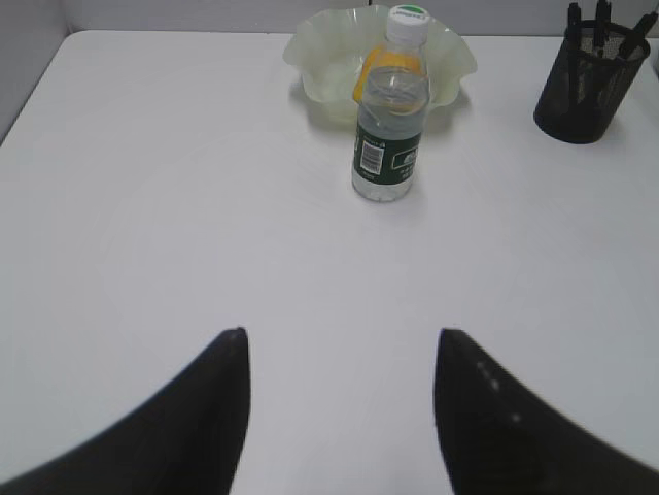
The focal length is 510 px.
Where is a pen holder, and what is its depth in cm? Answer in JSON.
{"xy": [589, 81], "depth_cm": 50.6}
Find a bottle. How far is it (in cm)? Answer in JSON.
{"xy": [394, 93], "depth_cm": 40.3}
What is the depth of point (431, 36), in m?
0.61
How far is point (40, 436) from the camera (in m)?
0.33
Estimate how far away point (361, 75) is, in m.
0.56
